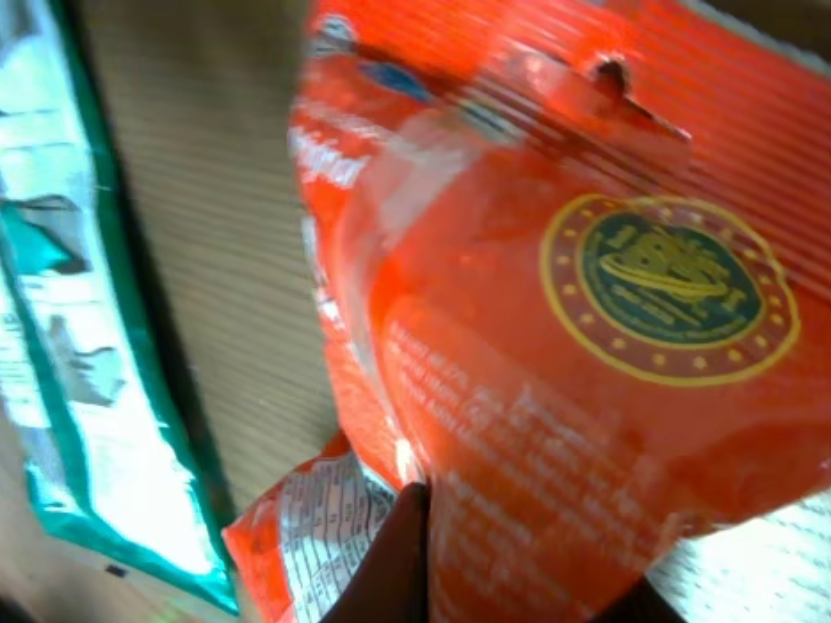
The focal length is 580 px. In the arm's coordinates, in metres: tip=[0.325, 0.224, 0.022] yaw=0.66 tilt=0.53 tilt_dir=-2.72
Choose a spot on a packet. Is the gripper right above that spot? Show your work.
Packet: at (18, 186)
Spot straight below the gripper: (561, 439)
Error right in the image: about -0.165 m
Error up in the image: about 0.047 m
Image right, in the arm's axes = (cos(yaw), sin(yaw)) = (cos(0.66), sin(0.66)) = (0.790, 0.613)
Image up, in the arm's axes = (-sin(yaw), cos(yaw)) = (-0.613, 0.790)
Move = error right * image right + error up * image up = -0.165 * (0.790, 0.613) + 0.047 * (-0.613, 0.790) = (-0.159, -0.064) m
Target = tip + move = (0.325, 0.224) + (-0.159, -0.064) = (0.166, 0.160) m
Distance to move = sqrt((-0.159)^2 + (-0.064)^2) = 0.171 m
Lined up (within 0.02 m)? 0.171 >= 0.02, so no
